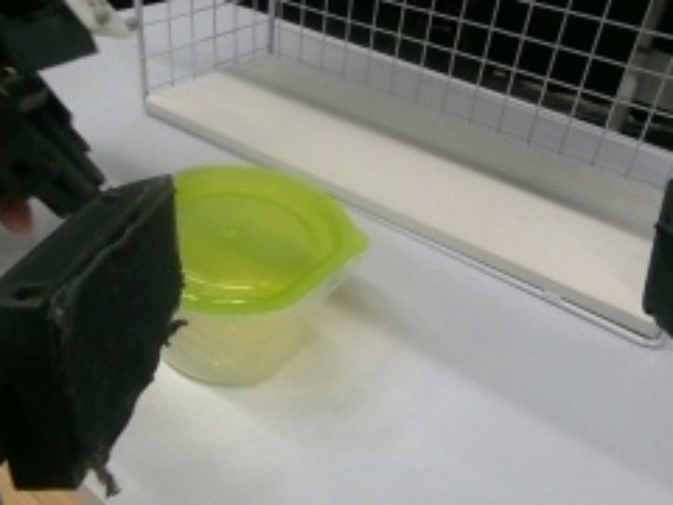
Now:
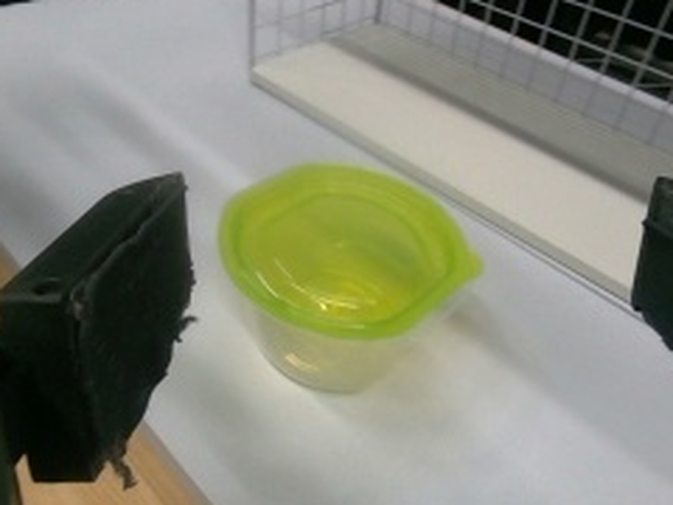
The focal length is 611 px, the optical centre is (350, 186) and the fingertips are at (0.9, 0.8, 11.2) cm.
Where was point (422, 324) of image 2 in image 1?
[315, 301]
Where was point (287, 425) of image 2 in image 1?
[188, 422]
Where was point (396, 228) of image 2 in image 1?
[284, 217]
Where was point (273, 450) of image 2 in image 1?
[174, 448]
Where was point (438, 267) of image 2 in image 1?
[325, 247]
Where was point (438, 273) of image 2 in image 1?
[325, 252]
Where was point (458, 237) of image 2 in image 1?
[344, 220]
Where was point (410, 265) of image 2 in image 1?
[298, 248]
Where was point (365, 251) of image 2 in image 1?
[254, 239]
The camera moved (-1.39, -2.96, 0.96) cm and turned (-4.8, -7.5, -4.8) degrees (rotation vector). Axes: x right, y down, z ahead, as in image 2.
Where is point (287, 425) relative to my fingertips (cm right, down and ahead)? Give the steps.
Same point in image 1: (188, 422)
Lens distortion: small
Without the rotation = (188, 422) rotated by (4.8, 7.5, 4.8) degrees = (258, 349)
Disparity in y = 349 - 425 = -76 px
Pixels from centre = 349 - 186 = 163 px
Depth = (focal length × move down - pixels from centre × move ahead) / disparity = (611 × (-2.96) - 163 × 0.96) / (-76) = (-1808.56 - 156.48) / (-76) = -1965.04 / (-76) = 25.9 cm
Right of the camera = (x - centre x) × depth / focal length = (287 - 350) × 25.9 / 611 = -2.7 cm
Down from the camera = (y - centre y) × depth / focal length = (425 - 186) × 25.9 / 611 = 10.1 cm
Offset = (right, down, depth) - fingertips = (-2.7, 10.1, 25.9) - (0.9, 0.8, 11.2) = (-3.6, 9.3, 14.7) cm
If I closed now, would that point be between the fingertips? no
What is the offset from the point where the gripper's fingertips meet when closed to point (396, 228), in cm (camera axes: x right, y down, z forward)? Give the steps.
Same point in image 1: (284, 217)
Lens distortion: small
Without the rotation = (284, 217) rotated by (4.8, 7.5, 4.8) degrees = (364, 163)
Disparity in y = 163 - 228 = -65 px
Pixels from centre = 163 - 186 = -23 px
Depth = (focal length × move down - pixels from centre × move ahead) / disparity = (611 × (-2.96) - (-23) × 0.96) / (-65) = (-1808.56 - (-22.08)) / (-65) = -1786.48 / (-65) = 27.5 cm
Right of the camera = (x - centre x) × depth / focal length = (396 - 350) × 27.5 / 611 = 2.1 cm
Down from the camera = (y - centre y) × depth / focal length = (228 - 186) × 27.5 / 611 = 1.9 cm
Offset = (right, down, depth) - fingertips = (2.1, 1.9, 27.5) - (0.9, 0.8, 11.2) = (1.2, 1.1, 16.3) cm
If I closed now, would that point be between the fingertips? no
